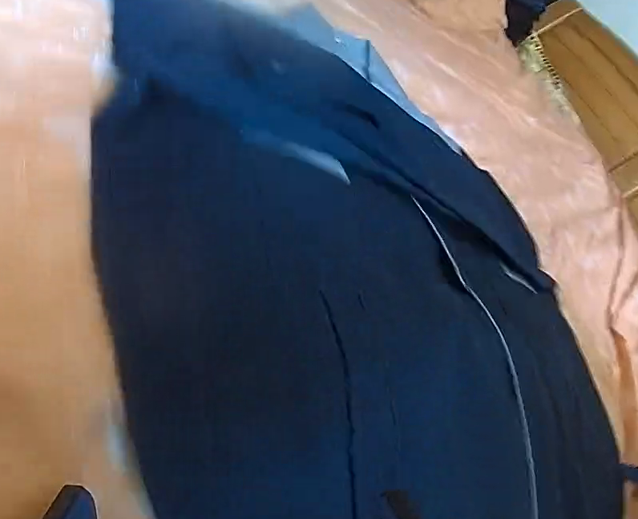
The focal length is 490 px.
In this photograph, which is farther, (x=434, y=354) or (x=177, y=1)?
(x=177, y=1)

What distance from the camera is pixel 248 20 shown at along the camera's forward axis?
395 millimetres

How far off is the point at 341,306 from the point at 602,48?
1.771m

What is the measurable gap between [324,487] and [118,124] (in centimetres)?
17.8

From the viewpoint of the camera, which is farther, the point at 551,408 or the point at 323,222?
the point at 551,408

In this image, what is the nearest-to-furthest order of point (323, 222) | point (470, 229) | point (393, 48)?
point (323, 222), point (470, 229), point (393, 48)

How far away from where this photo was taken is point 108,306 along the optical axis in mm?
148

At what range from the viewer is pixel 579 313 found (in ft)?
2.192

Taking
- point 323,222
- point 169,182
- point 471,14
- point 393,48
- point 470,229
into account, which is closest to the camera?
point 169,182

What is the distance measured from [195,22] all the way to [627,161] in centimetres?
142.0

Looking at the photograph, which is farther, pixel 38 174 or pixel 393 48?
pixel 393 48

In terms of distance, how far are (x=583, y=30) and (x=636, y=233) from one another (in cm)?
92.2

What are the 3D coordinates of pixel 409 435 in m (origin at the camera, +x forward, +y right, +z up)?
(0.197, 0.040, -0.072)

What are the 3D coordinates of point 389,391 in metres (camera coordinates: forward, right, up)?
(0.204, 0.031, -0.055)

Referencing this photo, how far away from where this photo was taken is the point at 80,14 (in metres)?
0.267

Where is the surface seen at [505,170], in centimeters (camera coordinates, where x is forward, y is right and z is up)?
(79.1, 31.5, 16.1)

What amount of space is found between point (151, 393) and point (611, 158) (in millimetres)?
1580

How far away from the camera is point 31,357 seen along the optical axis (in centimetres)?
11.8

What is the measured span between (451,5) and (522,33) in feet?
1.187

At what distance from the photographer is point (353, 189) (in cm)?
31.1

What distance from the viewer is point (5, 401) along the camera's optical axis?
0.343 feet

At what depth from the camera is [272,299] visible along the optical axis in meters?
0.193

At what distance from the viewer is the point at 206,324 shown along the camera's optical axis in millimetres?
167
